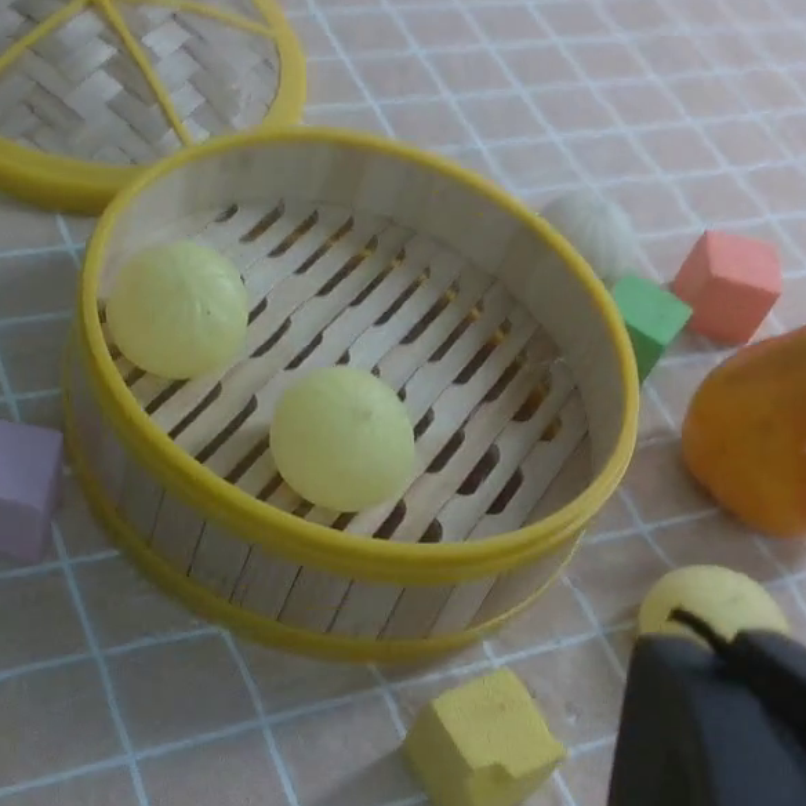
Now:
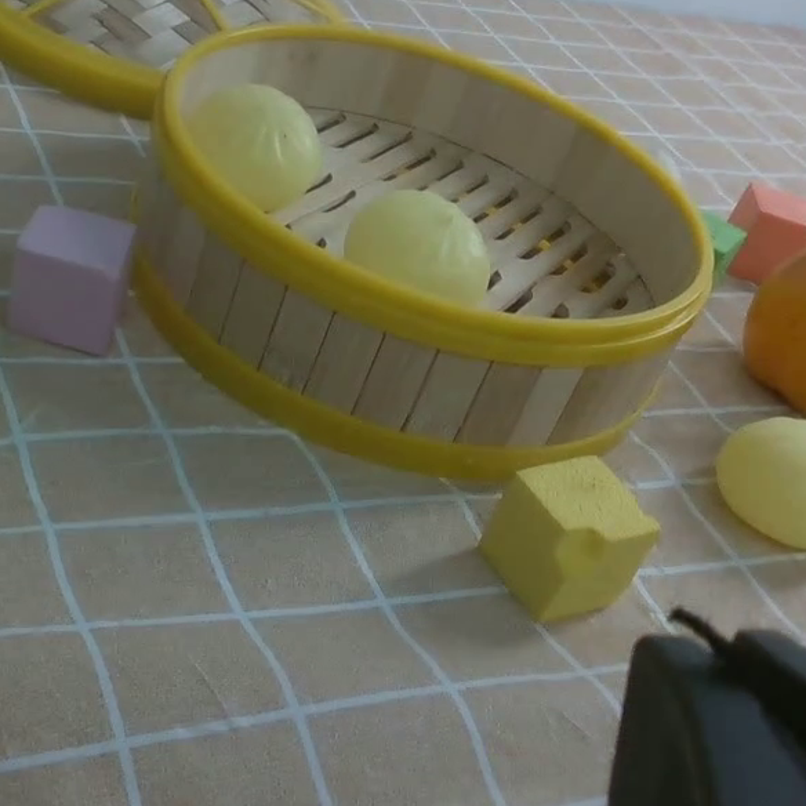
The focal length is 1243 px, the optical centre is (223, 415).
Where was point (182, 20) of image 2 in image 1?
[116, 90]
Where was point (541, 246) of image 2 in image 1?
[480, 357]
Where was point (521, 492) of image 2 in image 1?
[432, 720]
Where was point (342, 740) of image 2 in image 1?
out of view
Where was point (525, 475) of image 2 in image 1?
[436, 699]
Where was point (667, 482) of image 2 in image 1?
[590, 633]
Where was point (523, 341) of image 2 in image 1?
[434, 567]
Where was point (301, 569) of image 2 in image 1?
[227, 802]
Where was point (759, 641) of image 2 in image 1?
on the gripper
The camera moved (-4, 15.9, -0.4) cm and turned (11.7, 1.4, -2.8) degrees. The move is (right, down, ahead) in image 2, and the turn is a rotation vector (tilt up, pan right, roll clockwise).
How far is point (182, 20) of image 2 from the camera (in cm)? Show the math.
Match in image 1: (116, 90)
Lens distortion: small
With the camera's turn undone = (116, 90) rotated by (-11.7, -1.4, 2.8) degrees = (99, 345)
Disparity in y = 345 - 20 = 325 px
Pixels from centre = 345 - 415 = -70 px
Depth = (focal length * move down - pixels from centre * move ahead) / disparity = (1243 * 15.9 - (-70) * (-0.4)) / 325 = (19763.7 - 28) / 325 = 19735.7 / 325 = 60.7 cm
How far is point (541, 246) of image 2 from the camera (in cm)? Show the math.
Match in image 1: (480, 357)
Lens distortion: small
With the camera's turn undone = (480, 357) rotated by (-11.7, -1.4, 2.8) degrees = (448, 624)
Disparity in y = 624 - 246 = 378 px
Pixels from centre = 624 - 415 = 209 px
Depth = (focal length * move down - pixels from centre * move ahead) / disparity = (1243 * 15.9 - 209 * (-0.4)) / 378 = (19763.7 - (-83.6)) / 378 = 19847.3 / 378 = 52.5 cm
